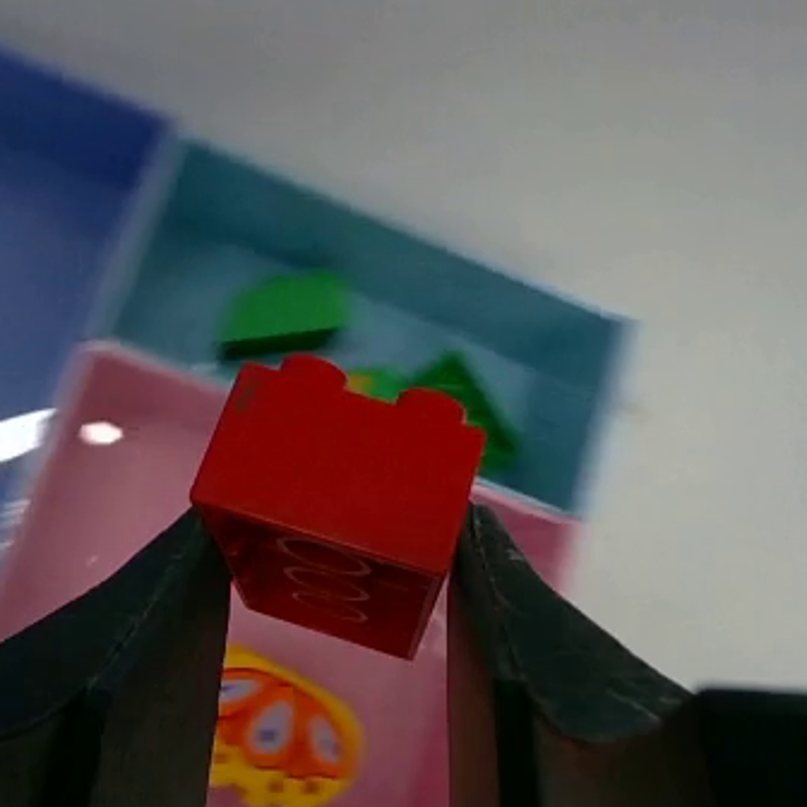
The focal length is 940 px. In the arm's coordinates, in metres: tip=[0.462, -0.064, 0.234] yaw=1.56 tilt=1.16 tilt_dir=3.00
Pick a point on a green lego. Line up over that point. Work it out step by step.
Green lego: at (299, 311)
Going straight down, the gripper lands at: (325, 529)
Offset right in the picture ≈ 0.030 m, ignoring height (the point only appears left of the landing spot because of the viewpoint)
Offset up in the picture ≈ 0.100 m
Picture right, in the arm's axes = (cos(yaw), sin(yaw)) = (cos(1.56), sin(1.56)) = (0.011, 1.000)
Picture up, in the arm's axes = (-sin(yaw), cos(yaw)) = (-1.000, 0.011)
Move = offset right × picture right + offset up × picture up = 0.030 × (0.011, 1.000) + 0.100 × (-1.000, 0.011) = (-0.100, 0.031) m
Target = tip + move = (0.462, -0.064) + (-0.100, 0.031) = (0.362, -0.033) m
Length of the move = √((-0.100)² + 0.031²) = 0.105 m
Already lined up (within 0.02 m)? 0.105 ≥ 0.02, so no
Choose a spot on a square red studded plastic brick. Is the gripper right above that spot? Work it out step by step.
Square red studded plastic brick: at (330, 493)
Going straight down, the gripper lands at: (325, 529)
Offset right in the picture ≈ -0.010 m
Offset up in the picture ≈ -0.002 m
Picture right, in the arm's axes = (cos(yaw), sin(yaw)) = (cos(1.56), sin(1.56)) = (0.011, 1.000)
Picture up, in the arm's axes = (-sin(yaw), cos(yaw)) = (-1.000, 0.011)
Move = offset right × picture right + offset up × picture up = -0.010 × (0.011, 1.000) + (-0.002) × (-1.000, 0.011) = (0.002, -0.010) m
Target = tip + move = (0.462, -0.064) + (0.002, -0.010) = (0.464, -0.074) m
Length of the move = √(0.002² + (-0.010)²) = 0.010 m
Lined up (within 0.02 m)? 0.010 < 0.02, so yes
